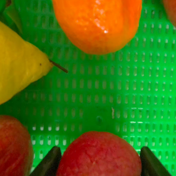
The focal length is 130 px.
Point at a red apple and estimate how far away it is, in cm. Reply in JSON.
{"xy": [98, 167], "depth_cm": 6.3}
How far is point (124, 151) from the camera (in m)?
0.07
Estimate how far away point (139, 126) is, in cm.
11.6
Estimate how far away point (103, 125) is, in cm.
11.2
